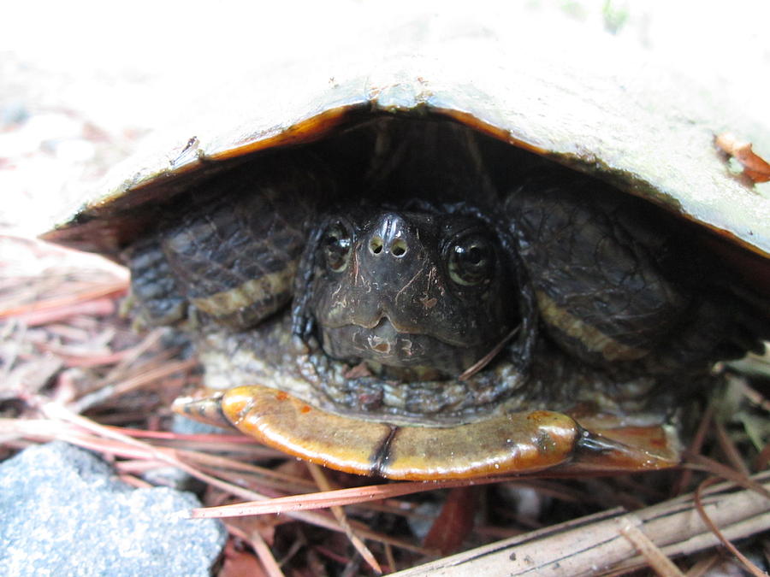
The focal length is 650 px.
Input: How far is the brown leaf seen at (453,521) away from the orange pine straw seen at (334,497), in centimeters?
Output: The Euclidean distance from the brown leaf seen at (453,521) to the orange pine straw seen at (334,497) measures 1.8 centimetres.
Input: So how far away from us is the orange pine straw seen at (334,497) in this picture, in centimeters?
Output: The orange pine straw seen at (334,497) lies at roughly 9.0 centimetres from the camera.
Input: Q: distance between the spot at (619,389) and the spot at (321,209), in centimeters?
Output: Going straight from the spot at (619,389) to the spot at (321,209) covers 5.6 centimetres.
